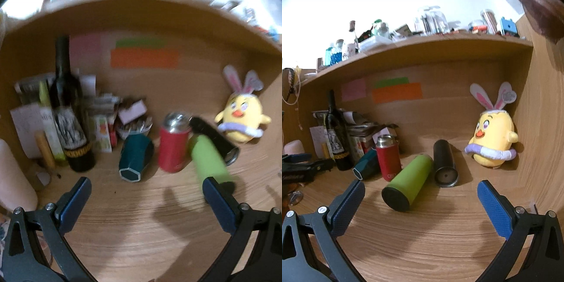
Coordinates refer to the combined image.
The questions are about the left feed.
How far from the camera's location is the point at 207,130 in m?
0.345

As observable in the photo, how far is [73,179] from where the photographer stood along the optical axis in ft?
0.885

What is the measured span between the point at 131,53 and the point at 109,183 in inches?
13.69

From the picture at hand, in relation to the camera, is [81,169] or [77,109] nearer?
[77,109]

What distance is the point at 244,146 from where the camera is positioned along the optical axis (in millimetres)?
367

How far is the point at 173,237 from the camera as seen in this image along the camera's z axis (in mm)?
167

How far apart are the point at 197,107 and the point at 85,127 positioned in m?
0.380

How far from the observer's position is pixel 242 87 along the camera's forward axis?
14.15 inches

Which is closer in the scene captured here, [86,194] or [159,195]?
[86,194]

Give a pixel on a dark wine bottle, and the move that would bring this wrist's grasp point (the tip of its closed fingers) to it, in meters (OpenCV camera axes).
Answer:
[69, 108], offset (-0.134, -0.091, 0.077)

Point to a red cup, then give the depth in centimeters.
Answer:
(174, 147), 25.0 centimeters

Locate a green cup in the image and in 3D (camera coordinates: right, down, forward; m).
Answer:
(208, 159), at (0.137, 0.038, 0.241)

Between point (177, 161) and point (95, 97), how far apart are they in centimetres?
23.8

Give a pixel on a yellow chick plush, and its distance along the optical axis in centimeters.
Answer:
(242, 115), 32.9 centimeters

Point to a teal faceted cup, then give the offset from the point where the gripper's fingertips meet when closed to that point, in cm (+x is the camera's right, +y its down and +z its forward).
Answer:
(135, 157), offset (-1.6, -0.2, 12.5)

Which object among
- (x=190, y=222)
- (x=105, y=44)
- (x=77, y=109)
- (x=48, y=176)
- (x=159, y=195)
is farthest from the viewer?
(x=105, y=44)

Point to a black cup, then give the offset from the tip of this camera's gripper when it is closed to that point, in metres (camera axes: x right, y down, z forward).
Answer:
[214,138], offset (0.191, -0.042, 0.186)

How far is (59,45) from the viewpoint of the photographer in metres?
0.152

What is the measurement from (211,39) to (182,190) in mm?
465

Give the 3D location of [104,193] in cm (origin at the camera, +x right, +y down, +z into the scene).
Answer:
(-7.4, 10.4, 24.6)

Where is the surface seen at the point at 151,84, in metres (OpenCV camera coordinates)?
(0.030, -0.175, 0.381)

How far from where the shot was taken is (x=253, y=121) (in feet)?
1.013

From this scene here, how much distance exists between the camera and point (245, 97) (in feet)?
1.062
